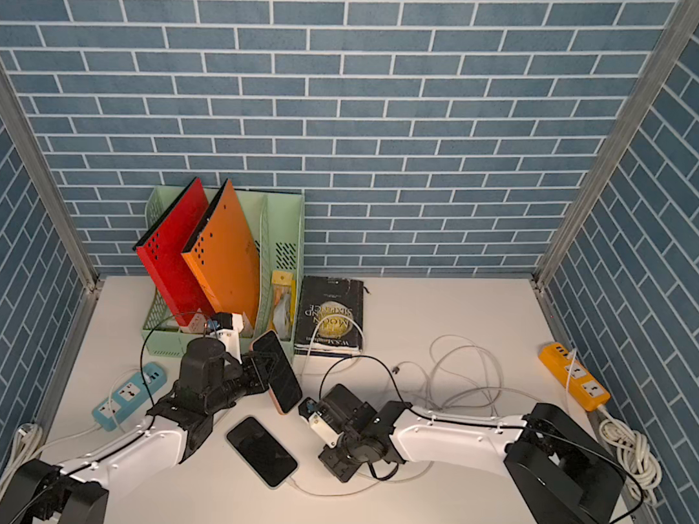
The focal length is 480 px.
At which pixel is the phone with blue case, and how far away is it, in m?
(272, 462), 0.911 m
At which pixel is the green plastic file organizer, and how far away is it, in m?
(161, 329), 1.117 m
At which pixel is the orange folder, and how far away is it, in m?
(221, 251), 0.895 m
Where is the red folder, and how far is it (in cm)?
(160, 251), 88.7 cm
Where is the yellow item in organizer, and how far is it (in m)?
(283, 285), 1.188 m
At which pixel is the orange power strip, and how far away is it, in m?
(558, 359), 1.044 m
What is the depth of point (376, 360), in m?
0.80
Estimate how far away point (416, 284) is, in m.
1.23
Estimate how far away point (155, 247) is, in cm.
88.5
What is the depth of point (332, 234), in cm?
116.9
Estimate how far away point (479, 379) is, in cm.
104.7
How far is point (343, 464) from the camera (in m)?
0.82
